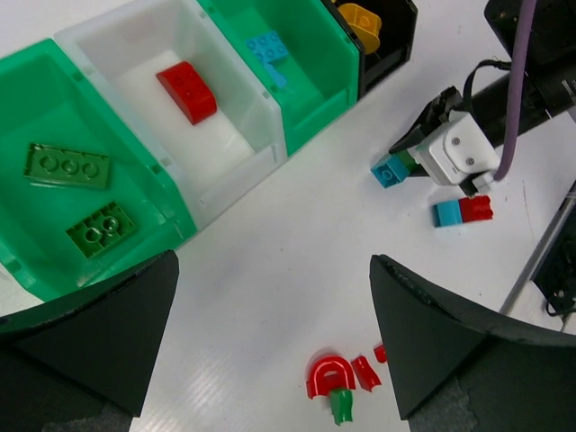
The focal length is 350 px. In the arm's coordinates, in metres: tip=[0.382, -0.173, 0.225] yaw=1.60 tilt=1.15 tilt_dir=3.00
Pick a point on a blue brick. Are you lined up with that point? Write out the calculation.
Blue brick: at (266, 49)
Going straight down, the gripper lands at: (203, 283)
Error right in the picture ≈ 0.049 m
Error up in the picture ≈ 0.258 m
Picture right, in the arm's axes = (cos(yaw), sin(yaw)) = (cos(1.60), sin(1.60)) = (-0.029, 1.000)
Picture up, in the arm's axes = (-sin(yaw), cos(yaw)) = (-1.000, -0.029)
Move = error right × picture right + error up × picture up = 0.049 × (-0.029, 1.000) + 0.258 × (-1.000, -0.029) = (-0.259, 0.042) m
Goal = tip + move = (0.382, -0.173) + (-0.259, 0.042) = (0.123, -0.131) m
Length of the move = √((-0.259)² + 0.042²) = 0.262 m
Lined up (within 0.02 m)? 0.262 ≥ 0.02, so no
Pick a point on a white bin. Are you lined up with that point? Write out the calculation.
White bin: at (99, 45)
Going straight down, the gripper lands at: (203, 283)
Error right in the picture ≈ -0.107 m
Error up in the picture ≈ 0.186 m
Picture right, in the arm's axes = (cos(yaw), sin(yaw)) = (cos(1.60), sin(1.60)) = (-0.029, 1.000)
Picture up, in the arm's axes = (-sin(yaw), cos(yaw)) = (-1.000, -0.029)
Move = error right × picture right + error up × picture up = -0.107 × (-0.029, 1.000) + 0.186 × (-1.000, -0.029) = (-0.183, -0.112) m
Goal = tip + move = (0.382, -0.173) + (-0.183, -0.112) = (0.199, -0.285) m
Length of the move = √((-0.183)² + (-0.112)²) = 0.215 m
Lined up (within 0.02 m)? 0.215 ≥ 0.02, so no
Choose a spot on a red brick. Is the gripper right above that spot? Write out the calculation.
Red brick: at (187, 92)
Going straight down, the gripper lands at: (203, 283)
Error right in the picture ≈ -0.032 m
Error up in the picture ≈ 0.185 m
Picture right, in the arm's axes = (cos(yaw), sin(yaw)) = (cos(1.60), sin(1.60)) = (-0.029, 1.000)
Picture up, in the arm's axes = (-sin(yaw), cos(yaw)) = (-1.000, -0.029)
Move = error right × picture right + error up × picture up = -0.032 × (-0.029, 1.000) + 0.185 × (-1.000, -0.029) = (-0.184, -0.037) m
Goal = tip + move = (0.382, -0.173) + (-0.184, -0.037) = (0.198, -0.210) m
Length of the move = √((-0.184)² + (-0.037)²) = 0.188 m
Lined up (within 0.02 m)? 0.188 ≥ 0.02, so no
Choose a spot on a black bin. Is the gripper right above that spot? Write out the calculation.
Black bin: at (395, 40)
Going straight down, the gripper lands at: (203, 283)
Error right in the picture ≈ 0.218 m
Error up in the picture ≈ 0.316 m
Picture right, in the arm's axes = (cos(yaw), sin(yaw)) = (cos(1.60), sin(1.60)) = (-0.029, 1.000)
Picture up, in the arm's axes = (-sin(yaw), cos(yaw)) = (-1.000, -0.029)
Move = error right × picture right + error up × picture up = 0.218 × (-0.029, 1.000) + 0.316 × (-1.000, -0.029) = (-0.322, 0.209) m
Goal = tip + move = (0.382, -0.173) + (-0.322, 0.209) = (0.060, 0.036) m
Length of the move = √((-0.322)² + 0.209²) = 0.384 m
Lined up (within 0.02 m)? 0.384 ≥ 0.02, so no
